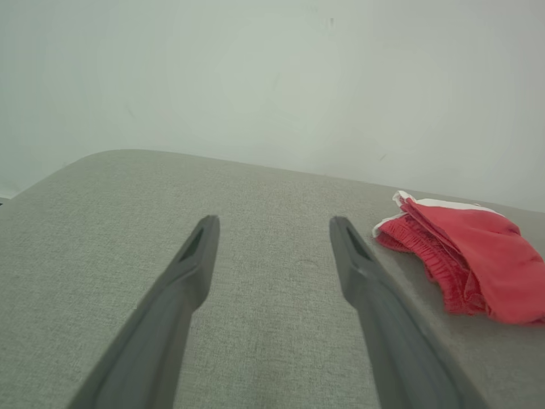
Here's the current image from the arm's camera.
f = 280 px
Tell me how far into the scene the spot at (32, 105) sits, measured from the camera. 621mm
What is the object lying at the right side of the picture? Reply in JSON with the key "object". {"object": "crumpled piece of fabric, possibly a garment"}
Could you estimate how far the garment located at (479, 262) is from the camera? 230mm
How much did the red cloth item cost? I can't tell from the photo how much it cost.
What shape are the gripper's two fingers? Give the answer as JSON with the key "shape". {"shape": "long and narrow with rounded tips"}
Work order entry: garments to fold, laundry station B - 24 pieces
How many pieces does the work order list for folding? The work order lists 24 pieces for folding.
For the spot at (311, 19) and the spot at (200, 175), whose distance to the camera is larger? the spot at (311, 19)
